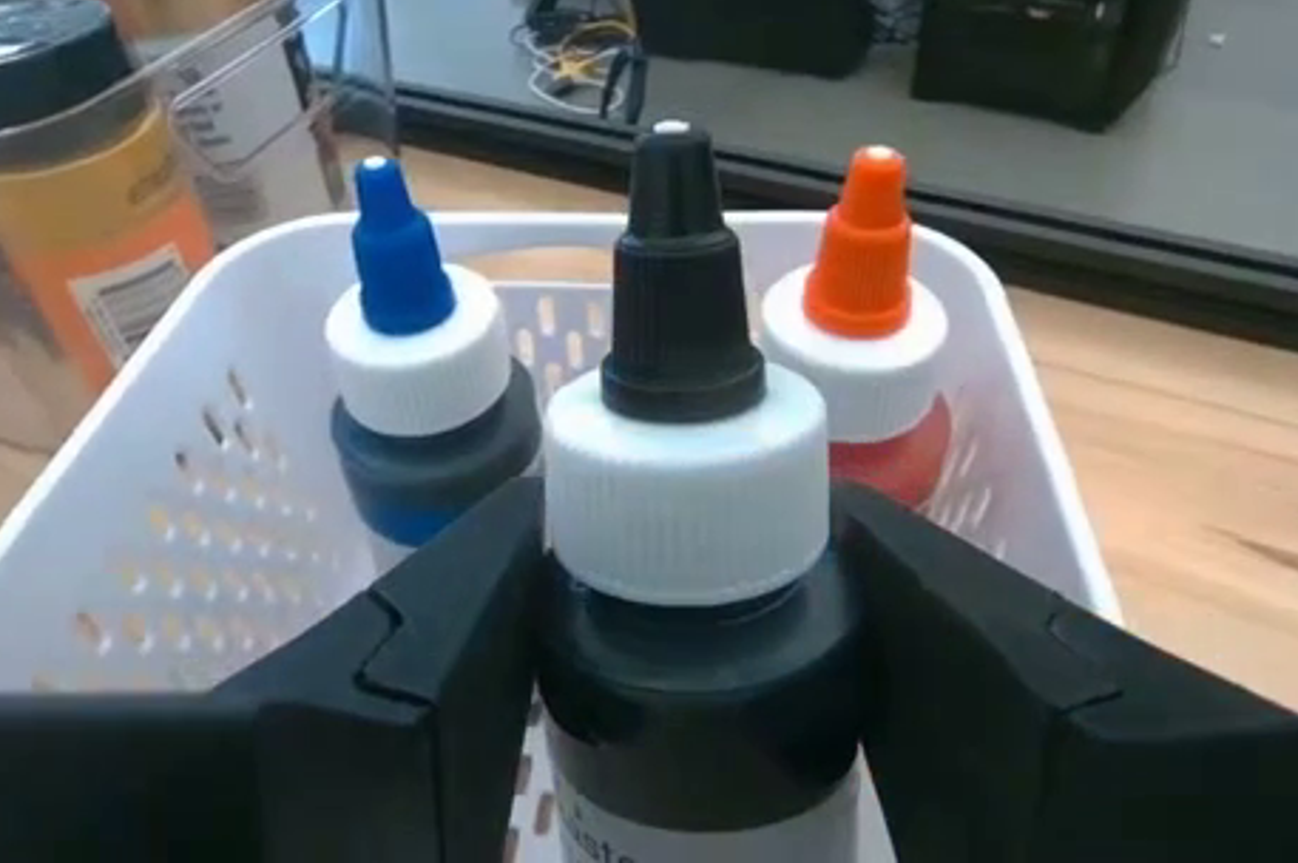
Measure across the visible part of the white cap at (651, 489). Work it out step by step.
True size ≈ 2.6 cm
Endpoints: (547, 493), (828, 484)
Apparent size = √((828 − 547)² + (493 − 484)²) = 281 px
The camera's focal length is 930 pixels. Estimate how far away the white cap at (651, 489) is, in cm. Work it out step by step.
Depth = focal length × true size ÷ apparent size = 930 × 2.6 ÷ 281 = 8.6 cm
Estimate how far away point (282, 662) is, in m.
0.064
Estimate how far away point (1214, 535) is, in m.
0.220
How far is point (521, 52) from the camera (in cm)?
246.8
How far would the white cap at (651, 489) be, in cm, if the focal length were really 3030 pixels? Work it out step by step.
Depth = focal length × true size ÷ apparent size = 3030 × 2.6 ÷ 281 = 28.0 cm
